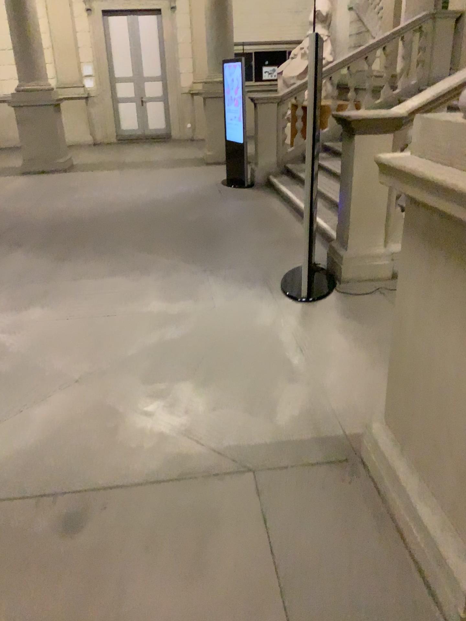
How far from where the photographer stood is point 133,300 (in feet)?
13.2

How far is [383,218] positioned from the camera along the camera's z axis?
164 inches

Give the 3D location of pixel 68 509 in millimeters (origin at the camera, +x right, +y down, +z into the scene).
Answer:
(-662, 831, 2084)

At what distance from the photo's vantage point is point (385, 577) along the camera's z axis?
1.75 m

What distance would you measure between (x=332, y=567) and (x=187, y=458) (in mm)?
803

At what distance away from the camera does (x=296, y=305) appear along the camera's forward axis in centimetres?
382

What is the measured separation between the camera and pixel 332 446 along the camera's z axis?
236cm

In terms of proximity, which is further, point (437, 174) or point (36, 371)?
point (36, 371)

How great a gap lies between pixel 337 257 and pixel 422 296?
269 centimetres

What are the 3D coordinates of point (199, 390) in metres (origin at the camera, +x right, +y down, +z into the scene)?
(-0.18, 0.48, 2.86)

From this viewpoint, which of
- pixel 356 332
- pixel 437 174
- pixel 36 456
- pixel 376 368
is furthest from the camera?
pixel 356 332

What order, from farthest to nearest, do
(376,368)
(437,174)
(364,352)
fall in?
(364,352) → (376,368) → (437,174)

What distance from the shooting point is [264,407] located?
2.68m

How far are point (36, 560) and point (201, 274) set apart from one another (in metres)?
2.92

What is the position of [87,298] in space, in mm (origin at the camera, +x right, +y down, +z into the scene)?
(-1147, -42, 4094)

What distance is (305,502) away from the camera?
2.07 m

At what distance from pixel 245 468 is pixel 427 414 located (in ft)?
2.83

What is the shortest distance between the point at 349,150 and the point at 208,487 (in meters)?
2.79

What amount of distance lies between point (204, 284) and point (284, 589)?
2826 millimetres

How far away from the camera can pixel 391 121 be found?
368 centimetres

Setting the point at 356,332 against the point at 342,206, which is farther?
the point at 342,206

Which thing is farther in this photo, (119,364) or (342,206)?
(342,206)

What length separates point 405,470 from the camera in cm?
190
